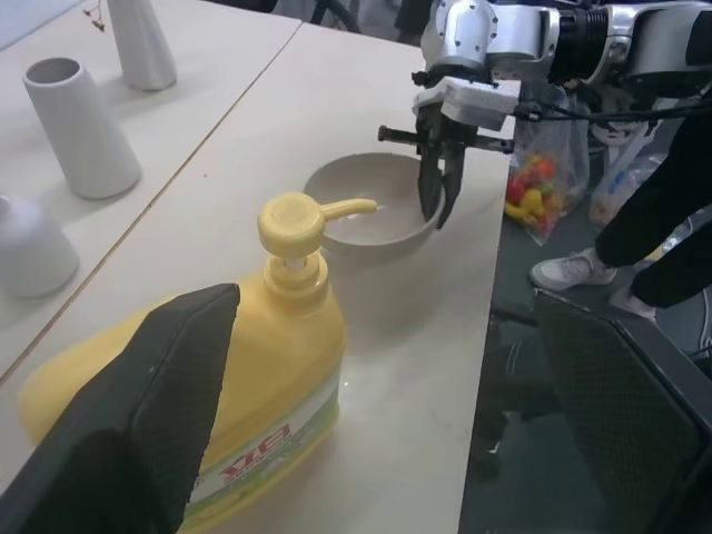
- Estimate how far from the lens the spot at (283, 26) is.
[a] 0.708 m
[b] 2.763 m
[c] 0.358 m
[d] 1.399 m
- a
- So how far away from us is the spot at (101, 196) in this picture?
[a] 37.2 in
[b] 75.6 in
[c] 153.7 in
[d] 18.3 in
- d
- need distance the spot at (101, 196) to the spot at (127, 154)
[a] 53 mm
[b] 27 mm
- a
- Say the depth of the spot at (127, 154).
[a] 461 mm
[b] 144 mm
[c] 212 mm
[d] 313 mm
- a
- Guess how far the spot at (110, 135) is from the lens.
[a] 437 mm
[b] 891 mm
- a
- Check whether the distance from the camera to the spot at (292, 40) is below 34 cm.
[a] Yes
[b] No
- b
